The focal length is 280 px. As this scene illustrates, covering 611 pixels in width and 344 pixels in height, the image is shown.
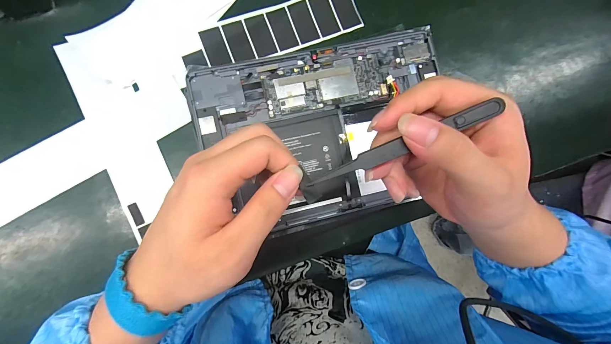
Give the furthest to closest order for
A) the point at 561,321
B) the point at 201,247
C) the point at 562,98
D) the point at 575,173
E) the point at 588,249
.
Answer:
1. the point at 575,173
2. the point at 562,98
3. the point at 561,321
4. the point at 588,249
5. the point at 201,247

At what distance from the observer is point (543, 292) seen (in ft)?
0.70

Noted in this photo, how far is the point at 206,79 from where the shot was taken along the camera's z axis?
26.9 cm

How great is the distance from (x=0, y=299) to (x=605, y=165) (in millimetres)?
889

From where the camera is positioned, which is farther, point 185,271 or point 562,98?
point 562,98

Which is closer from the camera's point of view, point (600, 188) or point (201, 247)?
point (201, 247)

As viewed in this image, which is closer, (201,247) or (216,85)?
(201,247)

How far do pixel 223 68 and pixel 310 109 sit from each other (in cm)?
9.4

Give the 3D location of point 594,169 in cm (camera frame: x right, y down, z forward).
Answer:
(54.0, -0.5, 51.7)

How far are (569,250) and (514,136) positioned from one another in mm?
115

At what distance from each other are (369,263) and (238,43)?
0.31 m

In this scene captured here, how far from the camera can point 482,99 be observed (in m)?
0.15

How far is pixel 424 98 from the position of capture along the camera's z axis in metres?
0.15

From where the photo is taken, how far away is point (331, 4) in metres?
0.33

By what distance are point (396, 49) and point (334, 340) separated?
29.2cm

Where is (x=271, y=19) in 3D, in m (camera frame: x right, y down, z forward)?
(-0.040, -0.180, 0.326)

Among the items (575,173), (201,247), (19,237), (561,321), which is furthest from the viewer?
(575,173)

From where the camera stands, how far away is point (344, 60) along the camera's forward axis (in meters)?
0.29

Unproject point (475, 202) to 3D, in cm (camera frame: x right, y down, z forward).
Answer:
(9.3, 1.7, 15.1)

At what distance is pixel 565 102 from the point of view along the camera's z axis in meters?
0.35

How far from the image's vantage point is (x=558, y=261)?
19.8 centimetres

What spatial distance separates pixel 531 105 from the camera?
1.151 ft

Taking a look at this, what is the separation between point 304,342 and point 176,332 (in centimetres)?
11.6
